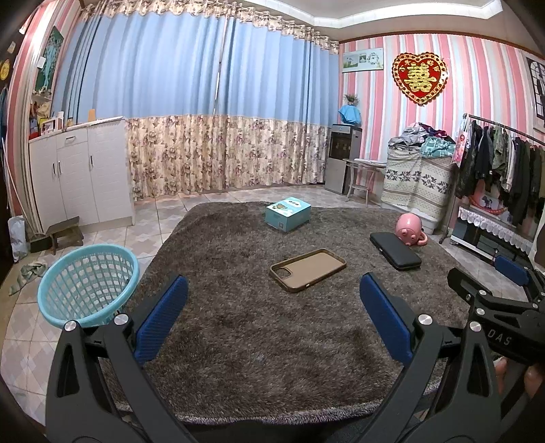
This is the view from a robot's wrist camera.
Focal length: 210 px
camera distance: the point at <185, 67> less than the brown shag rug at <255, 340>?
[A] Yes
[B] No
[B]
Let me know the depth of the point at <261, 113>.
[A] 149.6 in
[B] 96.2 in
[B]
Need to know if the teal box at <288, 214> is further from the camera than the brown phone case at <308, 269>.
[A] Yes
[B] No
[A]
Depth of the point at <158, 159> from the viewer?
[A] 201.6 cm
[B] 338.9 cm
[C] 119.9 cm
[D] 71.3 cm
[A]
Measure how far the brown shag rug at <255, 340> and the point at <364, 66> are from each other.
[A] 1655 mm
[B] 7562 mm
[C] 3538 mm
[C]
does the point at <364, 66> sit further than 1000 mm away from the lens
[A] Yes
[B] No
[A]
